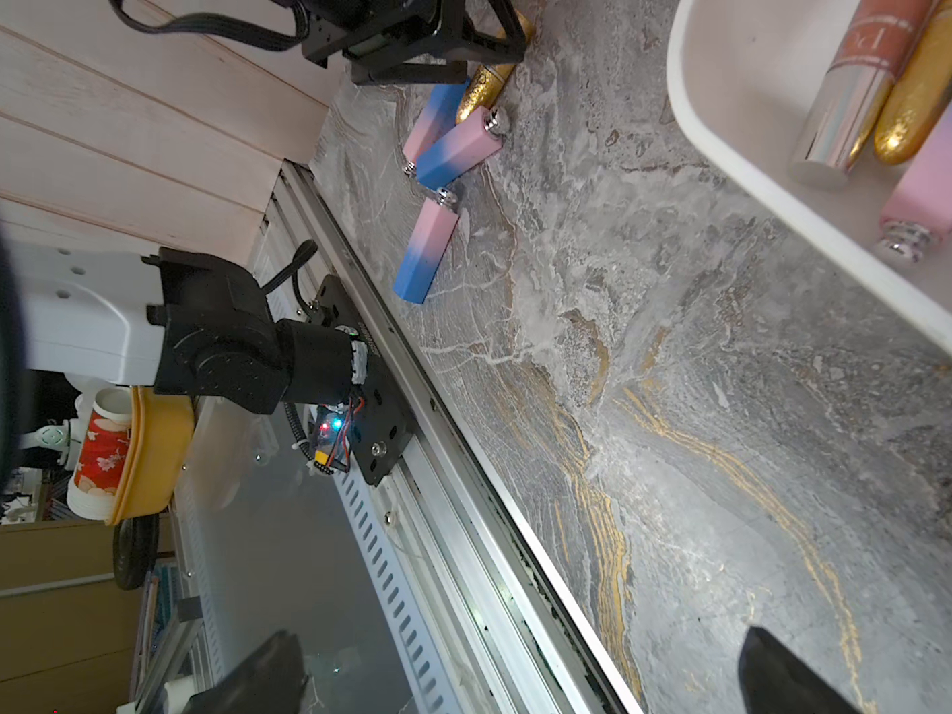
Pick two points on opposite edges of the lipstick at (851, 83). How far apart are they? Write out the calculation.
Real size ≈ 2.2 cm
Edges: (827, 72), (885, 100)
Apparent size = √((885 − 827)² + (100 − 72)²) = 64 px
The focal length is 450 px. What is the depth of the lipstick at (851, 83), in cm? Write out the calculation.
Distance = focal length × real size ÷ apparent size = 450 × 2.2 ÷ 64 = 15.5 cm
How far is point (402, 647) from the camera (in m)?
0.332
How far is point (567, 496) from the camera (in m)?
0.251
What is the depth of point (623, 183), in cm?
24.3
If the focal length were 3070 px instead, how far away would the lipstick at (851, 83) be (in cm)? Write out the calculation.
Distance = focal length × real size ÷ apparent size = 3070 × 2.2 ÷ 64 = 105.5 cm
